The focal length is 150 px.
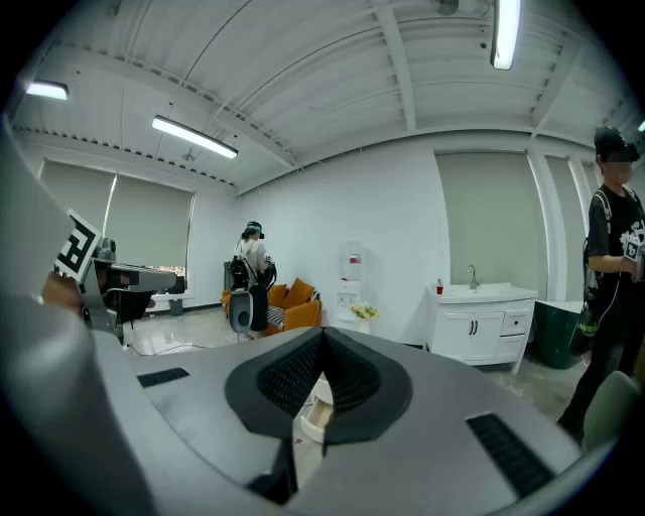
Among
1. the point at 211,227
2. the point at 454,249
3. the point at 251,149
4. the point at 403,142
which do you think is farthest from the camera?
the point at 211,227

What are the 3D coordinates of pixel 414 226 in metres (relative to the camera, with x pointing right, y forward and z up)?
(1.017, 1.577, 0.297)

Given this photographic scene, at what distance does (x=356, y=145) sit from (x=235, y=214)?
3.109 metres

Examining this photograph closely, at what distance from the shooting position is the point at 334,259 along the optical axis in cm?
205.7

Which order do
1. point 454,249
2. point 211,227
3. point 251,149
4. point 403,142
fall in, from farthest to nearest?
1. point 211,227
2. point 251,149
3. point 403,142
4. point 454,249

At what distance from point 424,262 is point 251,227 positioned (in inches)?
81.46

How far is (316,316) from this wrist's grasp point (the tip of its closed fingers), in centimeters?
203.4

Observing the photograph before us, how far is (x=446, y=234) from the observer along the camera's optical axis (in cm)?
139.6

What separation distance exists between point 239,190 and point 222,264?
178.3 centimetres

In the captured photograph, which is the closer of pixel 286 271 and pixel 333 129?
pixel 333 129

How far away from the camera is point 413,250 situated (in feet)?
5.157

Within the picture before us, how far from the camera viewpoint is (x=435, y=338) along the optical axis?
1026 millimetres

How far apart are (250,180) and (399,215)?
3.102 m

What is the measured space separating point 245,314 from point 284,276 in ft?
3.490

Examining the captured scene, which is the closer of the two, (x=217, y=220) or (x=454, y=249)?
(x=454, y=249)

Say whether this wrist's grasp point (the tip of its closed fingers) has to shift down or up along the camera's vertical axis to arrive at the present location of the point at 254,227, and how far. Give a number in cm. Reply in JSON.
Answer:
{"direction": "up", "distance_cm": 36.4}

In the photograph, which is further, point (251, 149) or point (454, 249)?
point (251, 149)

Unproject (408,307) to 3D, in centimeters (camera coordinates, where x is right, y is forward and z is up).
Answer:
(95.0, 155.4, -63.2)

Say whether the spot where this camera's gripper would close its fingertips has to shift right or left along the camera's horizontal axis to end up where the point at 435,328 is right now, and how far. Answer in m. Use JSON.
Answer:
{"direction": "right", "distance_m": 0.933}

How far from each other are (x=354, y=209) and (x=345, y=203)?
168 millimetres

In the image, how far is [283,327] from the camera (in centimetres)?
158.6

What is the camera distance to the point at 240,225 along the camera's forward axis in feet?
10.807

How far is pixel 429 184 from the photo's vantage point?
1493 millimetres

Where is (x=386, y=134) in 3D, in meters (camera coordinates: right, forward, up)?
(0.789, 1.597, 1.515)

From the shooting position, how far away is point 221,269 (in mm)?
3076

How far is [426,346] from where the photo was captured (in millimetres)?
1338

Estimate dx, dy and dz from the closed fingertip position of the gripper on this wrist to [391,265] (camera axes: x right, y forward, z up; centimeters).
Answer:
(77.9, 158.0, -10.0)
